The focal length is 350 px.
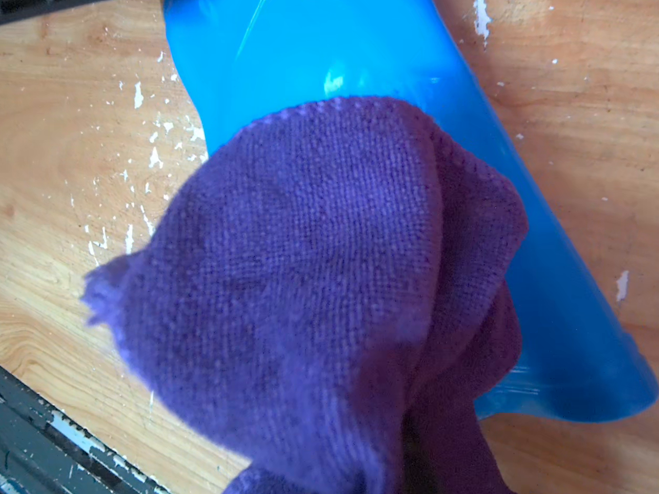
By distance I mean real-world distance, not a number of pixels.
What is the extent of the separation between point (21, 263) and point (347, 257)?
0.394 meters

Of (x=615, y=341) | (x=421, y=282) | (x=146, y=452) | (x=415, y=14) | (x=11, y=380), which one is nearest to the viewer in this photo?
(x=421, y=282)

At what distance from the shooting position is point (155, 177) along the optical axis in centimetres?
27.8

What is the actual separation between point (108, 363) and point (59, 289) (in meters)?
0.084

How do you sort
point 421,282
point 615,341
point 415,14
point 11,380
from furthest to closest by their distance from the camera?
point 11,380 > point 415,14 > point 615,341 > point 421,282

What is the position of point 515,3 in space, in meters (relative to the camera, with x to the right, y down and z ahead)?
(0.094, -0.115, 0.161)

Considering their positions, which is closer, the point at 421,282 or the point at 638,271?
the point at 421,282

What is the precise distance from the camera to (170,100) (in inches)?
10.95

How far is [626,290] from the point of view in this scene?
5.21 inches

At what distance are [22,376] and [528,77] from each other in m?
0.423

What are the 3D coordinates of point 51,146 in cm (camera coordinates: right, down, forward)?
(-24.4, -8.5, 34.9)

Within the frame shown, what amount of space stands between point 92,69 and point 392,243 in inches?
14.62

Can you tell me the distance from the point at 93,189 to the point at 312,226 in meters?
0.309

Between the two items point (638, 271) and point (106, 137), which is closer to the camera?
point (638, 271)

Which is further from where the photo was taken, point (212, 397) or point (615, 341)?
point (615, 341)

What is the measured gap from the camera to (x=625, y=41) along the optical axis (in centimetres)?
13.6

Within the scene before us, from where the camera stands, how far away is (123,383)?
0.906 ft

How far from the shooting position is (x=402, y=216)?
6.5 centimetres

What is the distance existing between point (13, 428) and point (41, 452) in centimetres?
4.3

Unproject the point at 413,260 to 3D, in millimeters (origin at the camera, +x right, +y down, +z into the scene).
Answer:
(16, 2, 64)

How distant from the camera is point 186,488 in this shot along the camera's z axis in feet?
0.788

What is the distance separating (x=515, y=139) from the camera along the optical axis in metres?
0.157

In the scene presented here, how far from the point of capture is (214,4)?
0.222 metres
